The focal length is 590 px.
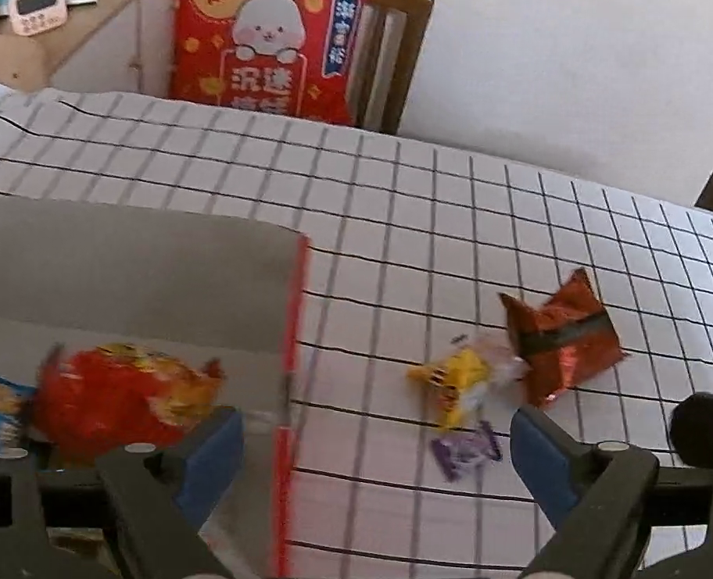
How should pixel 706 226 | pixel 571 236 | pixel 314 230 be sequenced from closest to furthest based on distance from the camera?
pixel 314 230, pixel 571 236, pixel 706 226

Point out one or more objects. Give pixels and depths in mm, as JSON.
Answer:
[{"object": "copper-red foil packet", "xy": [562, 338], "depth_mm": 369}, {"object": "small purple packet", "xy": [465, 448], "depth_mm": 350}, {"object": "yellow packet", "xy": [456, 378], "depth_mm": 347}, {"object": "open cardboard box", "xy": [108, 255], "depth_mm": 324}, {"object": "red-orange snack bag", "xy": [117, 395], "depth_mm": 247}, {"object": "wooden chair", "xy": [390, 22], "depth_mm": 1005}]

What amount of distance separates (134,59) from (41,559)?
910 mm

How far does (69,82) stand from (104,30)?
0.387ft

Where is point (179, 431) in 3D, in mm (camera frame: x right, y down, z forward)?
(-82, 66, 257)

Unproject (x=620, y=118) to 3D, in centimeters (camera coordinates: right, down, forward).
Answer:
(58.7, -38.1, 117.2)

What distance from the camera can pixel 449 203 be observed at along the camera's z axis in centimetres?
52.3

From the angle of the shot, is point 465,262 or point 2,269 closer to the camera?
point 2,269

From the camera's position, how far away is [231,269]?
330 mm

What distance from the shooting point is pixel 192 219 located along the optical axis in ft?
1.012

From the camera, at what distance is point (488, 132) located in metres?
1.231

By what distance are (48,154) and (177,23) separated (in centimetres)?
55.7

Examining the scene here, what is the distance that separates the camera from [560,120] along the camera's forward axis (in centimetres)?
119.3

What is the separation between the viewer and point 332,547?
30.0 cm

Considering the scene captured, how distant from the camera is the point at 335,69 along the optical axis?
39.95 inches

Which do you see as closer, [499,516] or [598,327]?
[499,516]

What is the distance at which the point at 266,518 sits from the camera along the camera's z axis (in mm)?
296

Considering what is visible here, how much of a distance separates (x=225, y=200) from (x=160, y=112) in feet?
0.529
